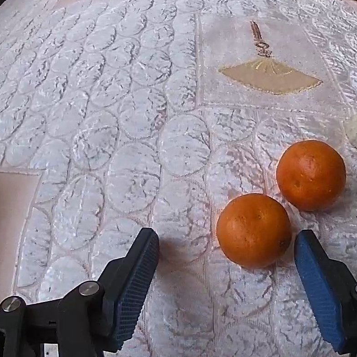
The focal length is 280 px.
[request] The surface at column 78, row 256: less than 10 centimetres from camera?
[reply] No.
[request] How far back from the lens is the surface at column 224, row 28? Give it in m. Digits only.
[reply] 0.224
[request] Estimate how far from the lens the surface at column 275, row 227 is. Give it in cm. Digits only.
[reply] 10.5
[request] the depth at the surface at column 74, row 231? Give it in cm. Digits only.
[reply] 13.7
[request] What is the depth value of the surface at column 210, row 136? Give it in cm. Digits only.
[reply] 16.1
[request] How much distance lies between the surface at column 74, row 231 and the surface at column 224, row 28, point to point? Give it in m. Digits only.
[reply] 0.206
